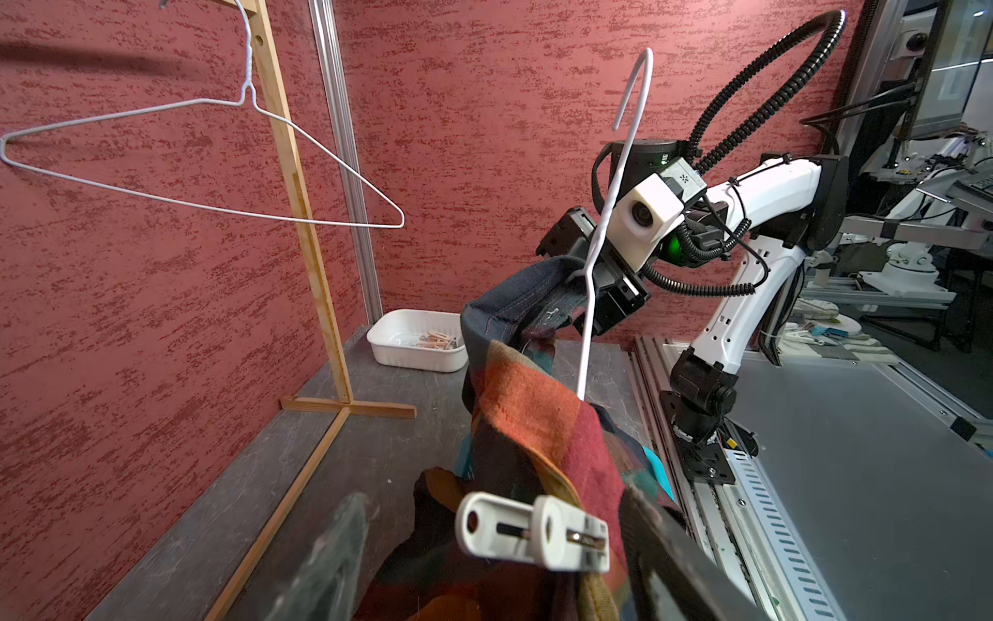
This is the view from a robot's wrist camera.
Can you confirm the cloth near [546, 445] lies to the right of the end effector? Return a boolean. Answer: True
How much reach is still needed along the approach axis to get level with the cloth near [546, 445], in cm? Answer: The cloth near [546, 445]: 1.9 cm.
